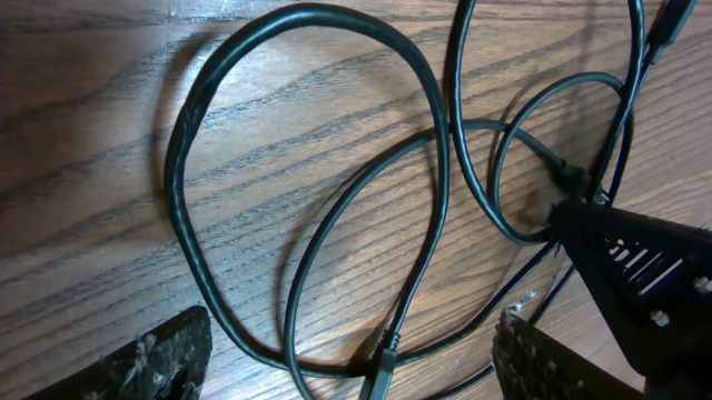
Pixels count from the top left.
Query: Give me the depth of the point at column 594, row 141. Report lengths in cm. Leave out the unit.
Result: 21.2
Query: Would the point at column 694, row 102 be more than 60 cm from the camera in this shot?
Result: No.
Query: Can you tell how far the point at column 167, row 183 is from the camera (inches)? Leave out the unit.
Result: 4.0
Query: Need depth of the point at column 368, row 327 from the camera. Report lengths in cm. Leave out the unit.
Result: 16.9
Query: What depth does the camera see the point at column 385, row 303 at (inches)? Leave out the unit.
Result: 6.6
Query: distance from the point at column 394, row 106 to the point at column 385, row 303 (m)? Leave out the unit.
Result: 0.090
